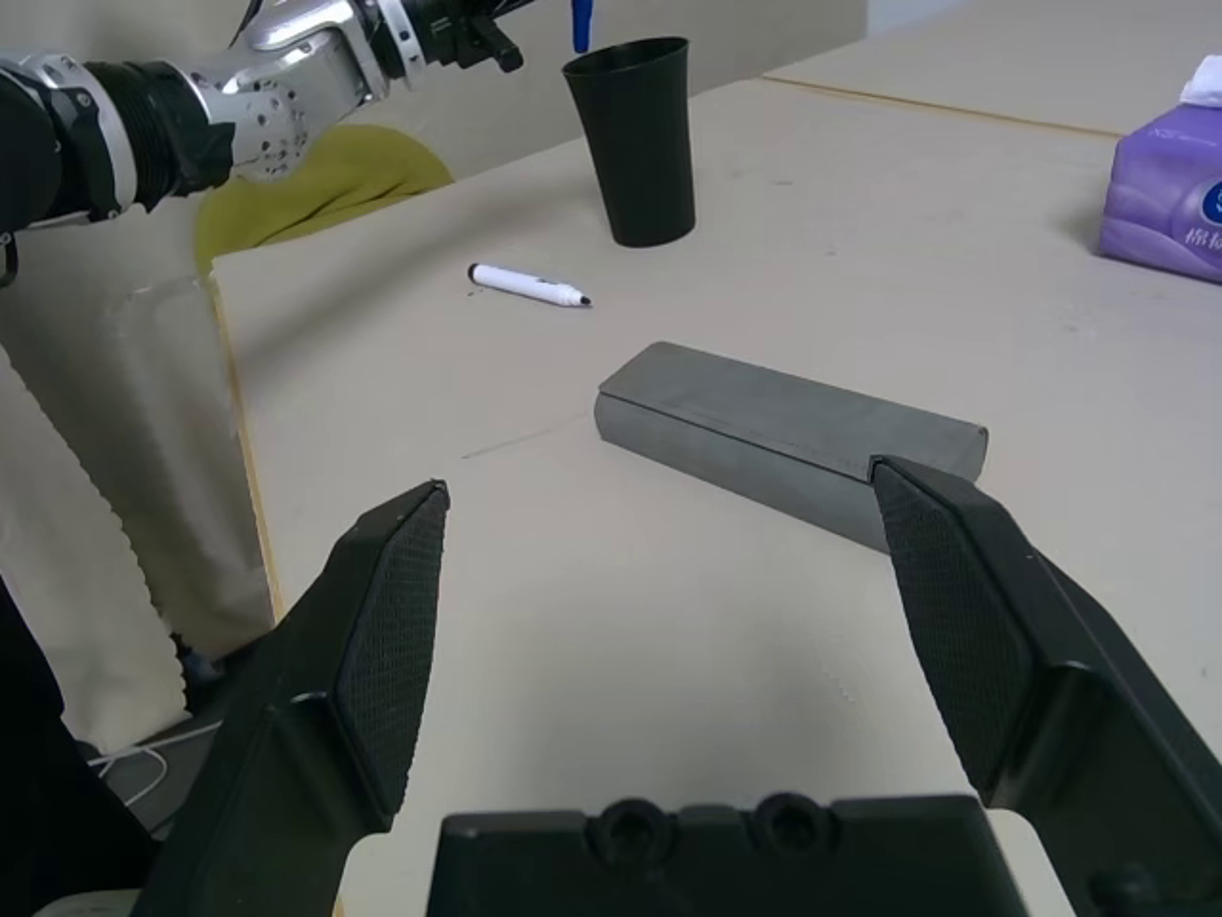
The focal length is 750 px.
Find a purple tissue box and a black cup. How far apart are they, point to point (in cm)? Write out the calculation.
Purple tissue box: at (1165, 195), depth ≈ 35.5 cm
Black cup: at (631, 86), depth ≈ 45.4 cm
Gap in the image plane ≈ 27.2 cm
Depth gap = 45.4 − 35.5 = 9.9 cm
Distance = √(gap in the image plane² + depth gap²) = √(27.2² + 9.9²) = 28.9 cm
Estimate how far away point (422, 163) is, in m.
1.025
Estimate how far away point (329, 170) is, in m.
0.970
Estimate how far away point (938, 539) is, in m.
0.106
